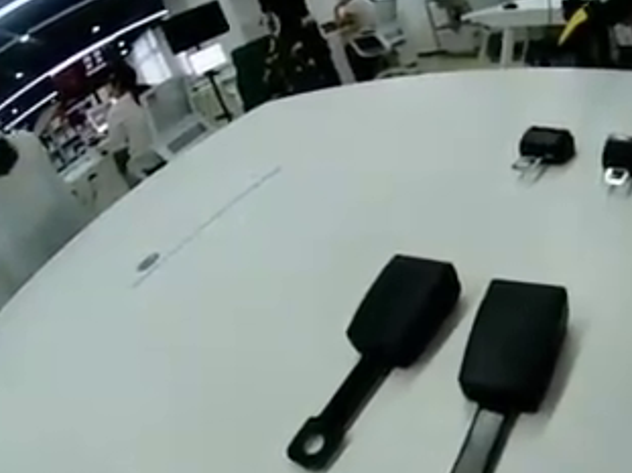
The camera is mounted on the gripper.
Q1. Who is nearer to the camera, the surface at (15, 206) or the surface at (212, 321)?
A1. surface at (212, 321)

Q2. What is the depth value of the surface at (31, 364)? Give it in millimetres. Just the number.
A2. 494

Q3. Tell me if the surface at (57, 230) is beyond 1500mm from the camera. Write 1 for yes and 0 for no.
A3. 0

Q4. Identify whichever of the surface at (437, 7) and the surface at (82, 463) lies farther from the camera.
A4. surface at (437, 7)

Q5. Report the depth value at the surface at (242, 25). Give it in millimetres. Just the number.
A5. 5837

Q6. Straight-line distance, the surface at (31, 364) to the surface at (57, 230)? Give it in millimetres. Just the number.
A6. 729

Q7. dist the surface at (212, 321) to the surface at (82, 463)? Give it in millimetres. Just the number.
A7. 182

